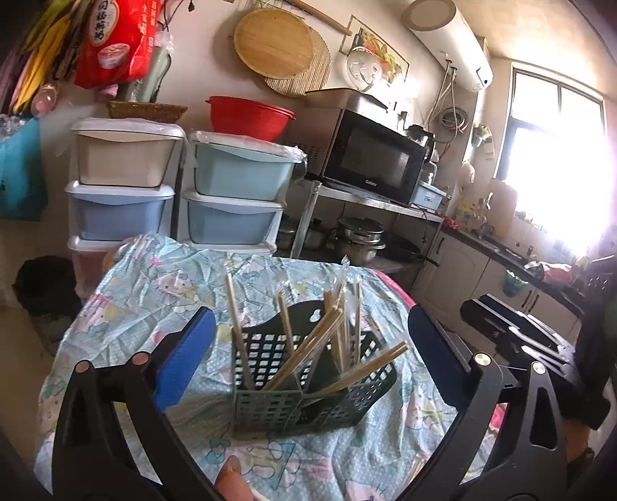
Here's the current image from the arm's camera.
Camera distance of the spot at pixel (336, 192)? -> around 79 cm
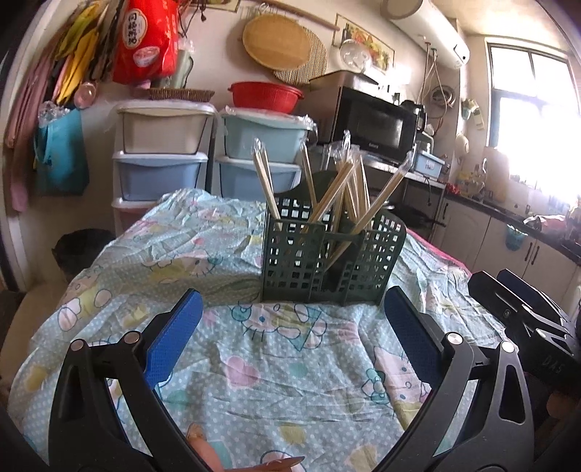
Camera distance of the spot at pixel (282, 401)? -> around 14 cm
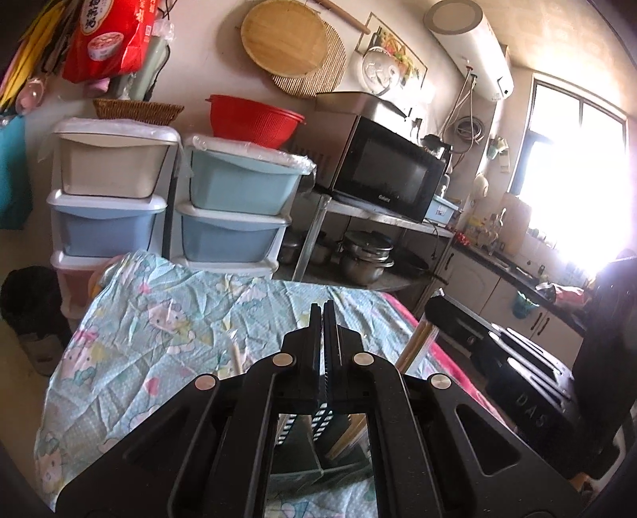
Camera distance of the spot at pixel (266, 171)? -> around 56 cm
